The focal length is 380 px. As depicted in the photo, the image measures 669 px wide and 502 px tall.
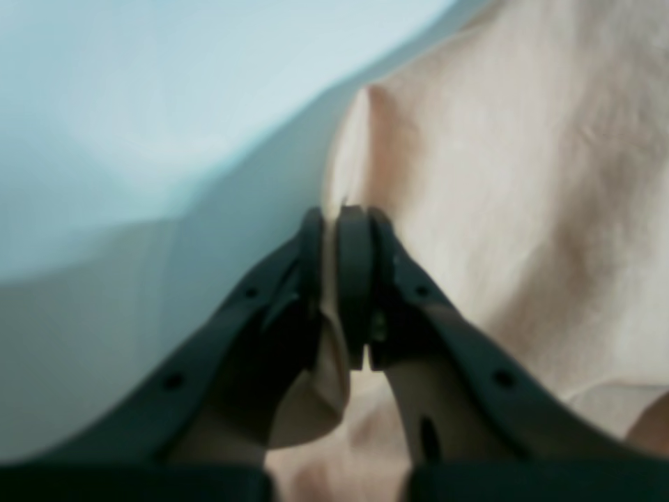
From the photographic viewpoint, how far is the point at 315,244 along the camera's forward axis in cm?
9.6

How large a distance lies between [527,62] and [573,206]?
0.055 meters

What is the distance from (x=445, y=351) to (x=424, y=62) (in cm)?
9.8

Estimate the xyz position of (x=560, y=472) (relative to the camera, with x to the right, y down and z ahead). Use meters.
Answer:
(0.024, 0.024, 0.040)

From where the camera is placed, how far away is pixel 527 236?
0.461 ft

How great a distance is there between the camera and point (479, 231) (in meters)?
0.137

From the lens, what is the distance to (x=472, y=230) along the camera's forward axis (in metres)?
0.136

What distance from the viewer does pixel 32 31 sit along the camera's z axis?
10.3 centimetres

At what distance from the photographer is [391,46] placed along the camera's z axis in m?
0.125

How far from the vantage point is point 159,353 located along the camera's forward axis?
125mm

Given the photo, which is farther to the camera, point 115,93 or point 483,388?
point 115,93

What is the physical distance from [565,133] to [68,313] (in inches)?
7.06

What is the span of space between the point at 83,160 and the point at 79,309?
0.149ft

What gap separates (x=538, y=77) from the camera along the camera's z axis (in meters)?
0.133

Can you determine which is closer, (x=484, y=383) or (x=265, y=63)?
(x=484, y=383)

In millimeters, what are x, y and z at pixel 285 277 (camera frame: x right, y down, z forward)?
(-12, 6, 91)

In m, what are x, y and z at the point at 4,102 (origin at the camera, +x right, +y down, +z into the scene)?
(-0.091, -0.041, 0.105)

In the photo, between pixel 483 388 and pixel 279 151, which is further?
pixel 279 151

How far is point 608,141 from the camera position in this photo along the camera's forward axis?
0.138 m

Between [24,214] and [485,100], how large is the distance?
150mm
